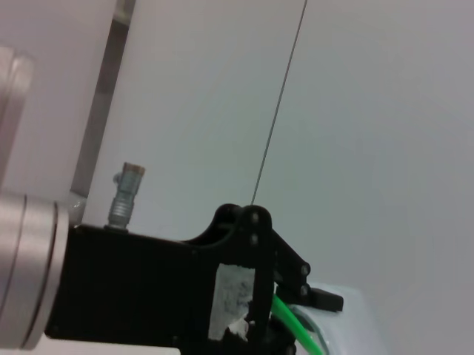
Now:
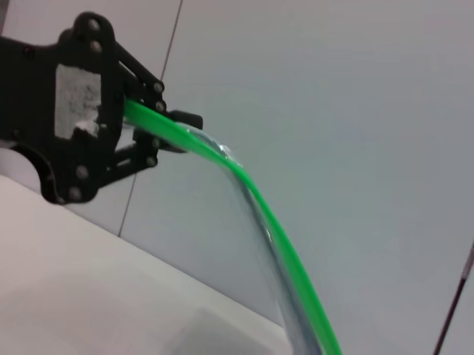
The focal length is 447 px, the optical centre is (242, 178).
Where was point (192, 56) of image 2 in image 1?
[296, 140]
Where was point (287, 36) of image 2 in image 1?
[400, 121]
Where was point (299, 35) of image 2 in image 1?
[413, 120]
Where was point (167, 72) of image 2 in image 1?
[270, 156]
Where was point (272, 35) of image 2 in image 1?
[382, 120]
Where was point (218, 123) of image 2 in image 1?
[325, 207]
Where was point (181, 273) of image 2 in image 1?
out of view
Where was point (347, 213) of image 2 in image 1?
out of view
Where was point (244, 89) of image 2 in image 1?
[352, 174]
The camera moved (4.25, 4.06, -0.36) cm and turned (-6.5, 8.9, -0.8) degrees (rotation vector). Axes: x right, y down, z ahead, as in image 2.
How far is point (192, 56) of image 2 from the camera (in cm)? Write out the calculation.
Match in image 1: (296, 140)
Lens distortion: small
Without the rotation = (296, 140) rotated by (6.5, -8.9, 0.8) degrees = (227, 89)
Disparity in x = 227 - 192 = 35 px
Pixels from centre = 227 - 242 = -15 px
Depth = (focal length × move right - pixels from centre × move ahead) / disparity = (447 × 4.25 - (-15) × (-0.36)) / 35 = (1899.75 - 5.4) / 35 = 1894.35 / 35 = 54.1 cm
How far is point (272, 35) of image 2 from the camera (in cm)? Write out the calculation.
Match in image 1: (382, 120)
Lens distortion: small
Without the rotation = (382, 120) rotated by (6.5, -8.9, 0.8) degrees = (312, 72)
Disparity in x = 312 - 272 = 40 px
Pixels from centre = 312 - 242 = 70 px
Depth = (focal length × move right - pixels from centre × move ahead) / disparity = (447 × 4.25 - 70 × (-0.36)) / 40 = (1899.75 - (-25.2)) / 40 = 1924.95 / 40 = 48.1 cm
